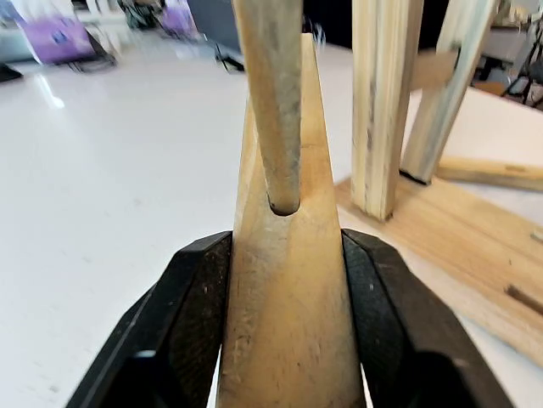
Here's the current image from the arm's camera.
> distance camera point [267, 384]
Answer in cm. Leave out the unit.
6.9
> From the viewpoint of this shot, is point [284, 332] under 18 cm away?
Yes
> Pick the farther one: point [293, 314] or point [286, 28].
point [293, 314]
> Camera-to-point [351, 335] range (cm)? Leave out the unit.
7.5
